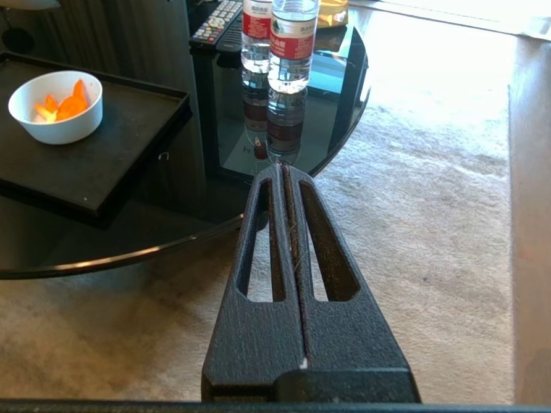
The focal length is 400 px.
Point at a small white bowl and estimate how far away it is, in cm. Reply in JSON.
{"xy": [59, 133], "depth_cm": 52.3}
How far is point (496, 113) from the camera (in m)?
1.322
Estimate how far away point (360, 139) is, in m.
1.239
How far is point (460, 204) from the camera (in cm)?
107.1
